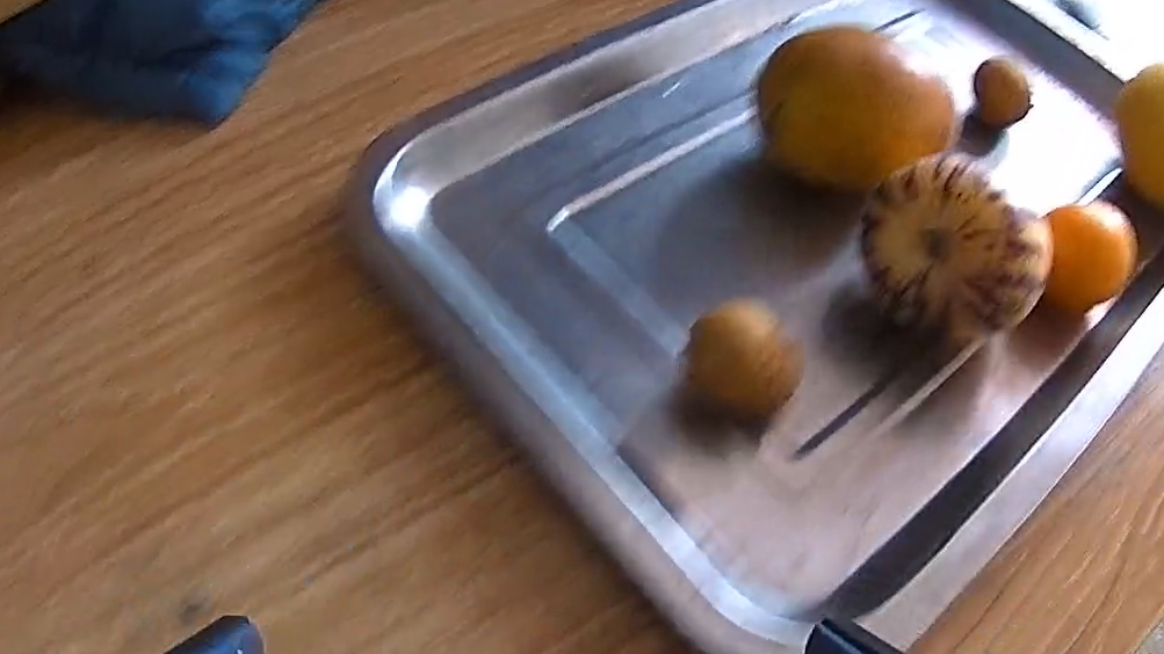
If the arms must not cross, with one working from the image's left and the other from its right, which object goes to the left arm, the yellow round fruit located at (1091, 239) or the small brown round fruit located at (743, 360)? Return JSON.
=> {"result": "the small brown round fruit"}
If a printed copy of the photo were rotated by 180 degrees twice, where would the yellow round fruit located at (1091, 239) be, left or right? Return JSON.
=> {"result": "right"}
Answer false or true: the small brown round fruit located at (743, 360) would be the longer one if set beside the steel tray located at (556, 218). Return JSON.
=> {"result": "false"}
